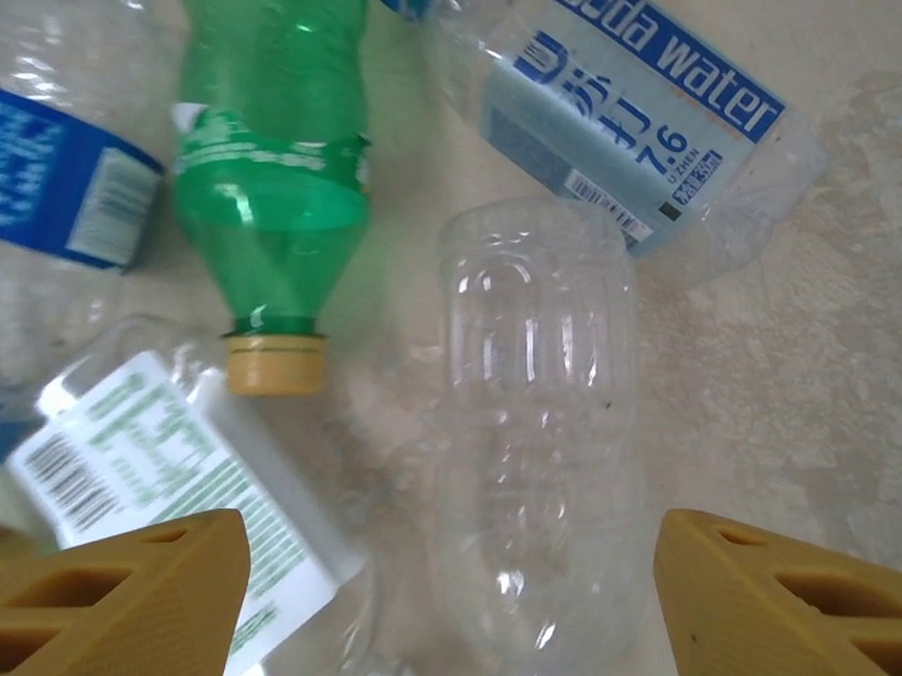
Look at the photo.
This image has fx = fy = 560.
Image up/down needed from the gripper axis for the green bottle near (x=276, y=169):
up
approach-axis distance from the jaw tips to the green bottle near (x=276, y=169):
9.1 centimetres
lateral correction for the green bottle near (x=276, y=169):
left: 5.0 centimetres
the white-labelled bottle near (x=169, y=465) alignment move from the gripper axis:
left: 8.3 centimetres, down: 3.5 centimetres
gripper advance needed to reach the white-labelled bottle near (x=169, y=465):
5.8 centimetres
